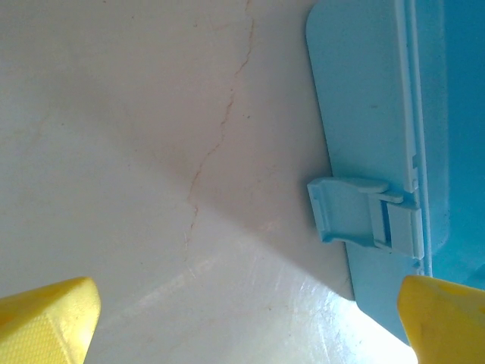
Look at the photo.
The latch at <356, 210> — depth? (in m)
0.184 metres
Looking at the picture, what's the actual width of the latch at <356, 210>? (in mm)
66 millimetres
